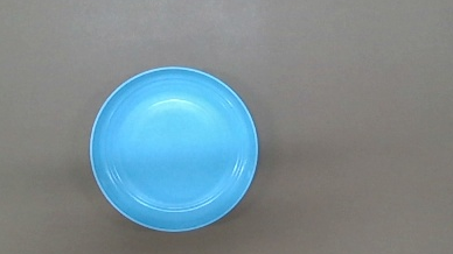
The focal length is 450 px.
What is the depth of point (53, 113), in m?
0.547
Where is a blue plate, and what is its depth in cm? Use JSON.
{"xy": [174, 143], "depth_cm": 55.2}
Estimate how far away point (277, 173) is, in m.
0.568
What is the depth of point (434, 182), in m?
0.579
